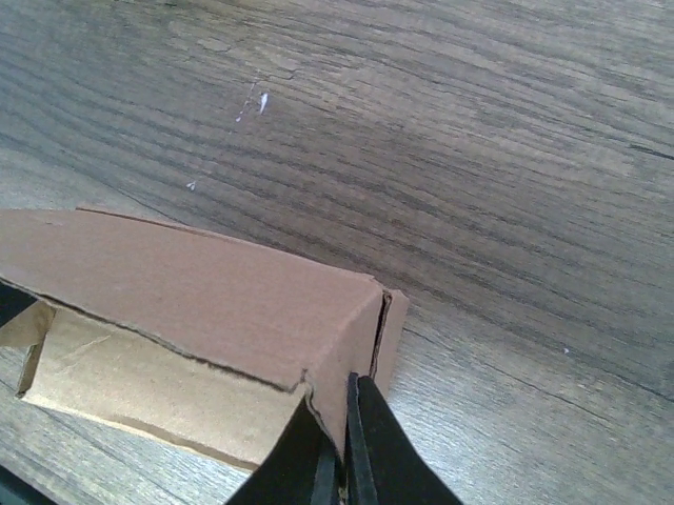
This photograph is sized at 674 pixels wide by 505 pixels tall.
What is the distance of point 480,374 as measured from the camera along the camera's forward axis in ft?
0.646

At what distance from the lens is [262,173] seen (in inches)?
9.07

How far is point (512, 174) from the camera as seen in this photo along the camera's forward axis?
0.666 feet

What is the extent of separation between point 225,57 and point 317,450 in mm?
239

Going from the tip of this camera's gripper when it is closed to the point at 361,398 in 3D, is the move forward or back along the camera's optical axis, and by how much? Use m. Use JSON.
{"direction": "back", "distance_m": 0.017}

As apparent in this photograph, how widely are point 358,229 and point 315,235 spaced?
0.023 metres

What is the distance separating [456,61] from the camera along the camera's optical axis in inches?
8.44

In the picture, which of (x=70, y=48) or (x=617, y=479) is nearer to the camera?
(x=617, y=479)

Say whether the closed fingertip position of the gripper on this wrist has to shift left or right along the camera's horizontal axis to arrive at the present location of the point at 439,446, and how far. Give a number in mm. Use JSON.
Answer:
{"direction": "right", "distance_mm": 49}

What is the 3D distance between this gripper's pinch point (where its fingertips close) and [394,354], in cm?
11.3

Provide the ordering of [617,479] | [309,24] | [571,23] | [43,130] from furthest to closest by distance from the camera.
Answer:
1. [43,130]
2. [309,24]
3. [571,23]
4. [617,479]

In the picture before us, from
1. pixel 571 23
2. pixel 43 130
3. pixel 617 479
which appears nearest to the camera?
pixel 617 479

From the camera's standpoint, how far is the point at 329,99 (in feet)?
0.744

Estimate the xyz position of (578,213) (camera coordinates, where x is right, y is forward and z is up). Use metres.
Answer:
(0.117, 0.195, 0.019)

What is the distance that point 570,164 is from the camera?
198 mm

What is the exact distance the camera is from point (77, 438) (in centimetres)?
23.8

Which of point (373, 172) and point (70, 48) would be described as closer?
point (373, 172)

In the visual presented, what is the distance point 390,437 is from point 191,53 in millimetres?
257

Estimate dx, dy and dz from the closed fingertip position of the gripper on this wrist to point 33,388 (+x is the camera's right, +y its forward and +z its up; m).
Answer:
(-0.098, 0.035, -0.009)

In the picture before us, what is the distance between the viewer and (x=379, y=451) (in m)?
0.060

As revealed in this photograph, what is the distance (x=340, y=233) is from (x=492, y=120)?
0.316 feet

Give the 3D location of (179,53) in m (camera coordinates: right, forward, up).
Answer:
(-0.095, 0.250, 0.122)

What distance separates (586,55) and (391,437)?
8.66 inches

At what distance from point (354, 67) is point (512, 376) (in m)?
0.179

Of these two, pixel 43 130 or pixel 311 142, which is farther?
pixel 43 130

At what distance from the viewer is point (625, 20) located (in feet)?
0.654

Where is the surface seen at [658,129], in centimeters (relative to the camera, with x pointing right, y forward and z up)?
(15.2, 19.1, 5.8)
